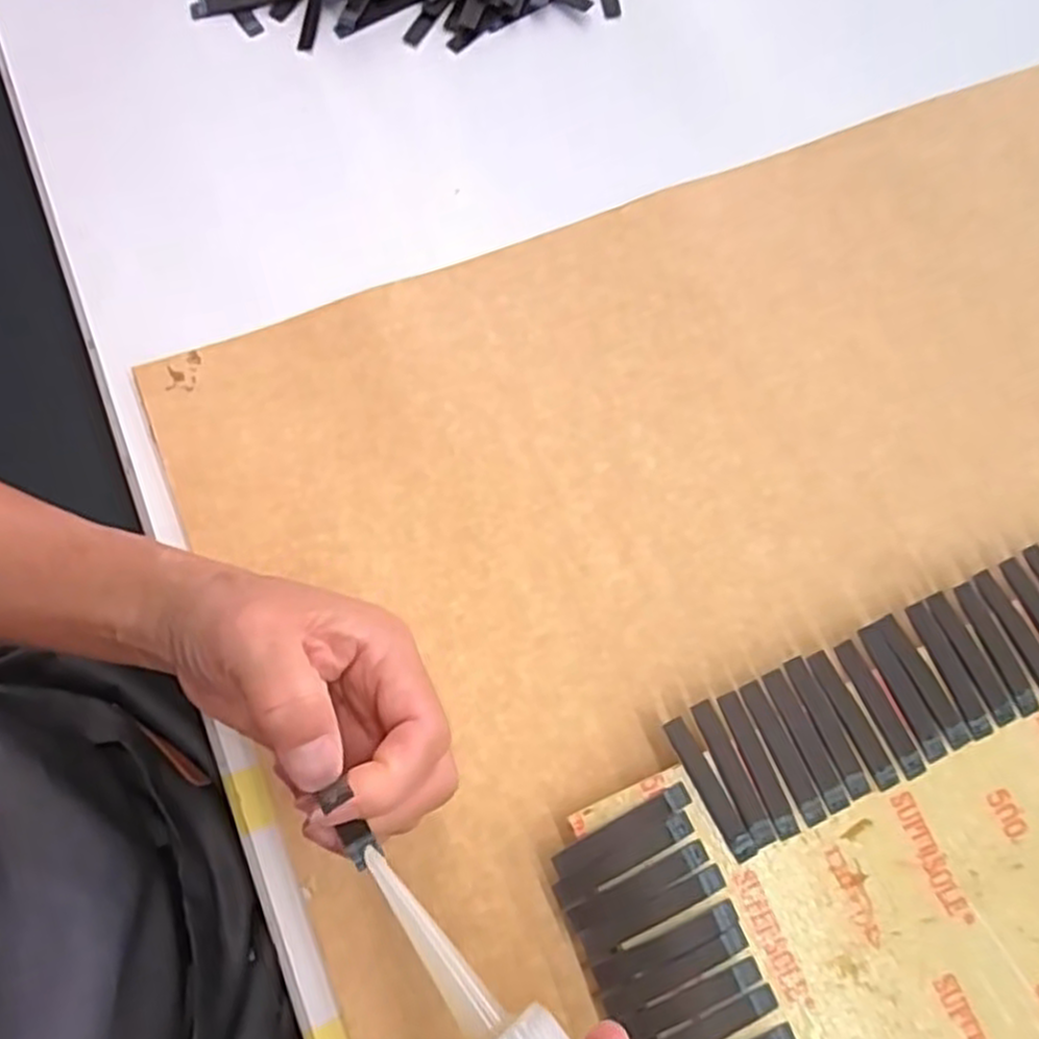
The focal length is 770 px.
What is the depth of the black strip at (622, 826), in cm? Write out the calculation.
Edge pixels: (555, 873), (689, 796)
Physical size ≈ 6.1 cm
Size in pixels = √((689 − 555)² + (873 − 796)²) = 155 px
Depth = focal length × physical size / size in pixels = 770 × 6.1 / 155 = 30.3 cm
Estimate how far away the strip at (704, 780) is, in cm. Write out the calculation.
Edge pixels: (671, 719), (749, 858)
Physical size ≈ 6.4 cm
Size in pixels = √((749 − 671)² + (858 − 719)²) = 159 px
Depth = focal length × physical size / size in pixels = 770 × 6.4 / 159 = 31.0 cm
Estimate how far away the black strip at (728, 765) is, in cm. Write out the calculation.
Edge pixels: (698, 704), (769, 842)
Physical size ≈ 6.3 cm
Size in pixels = √((769 − 698)² + (842 − 704)²) = 155 px
Depth = focal length × physical size / size in pixels = 770 × 6.3 / 155 = 31.3 cm
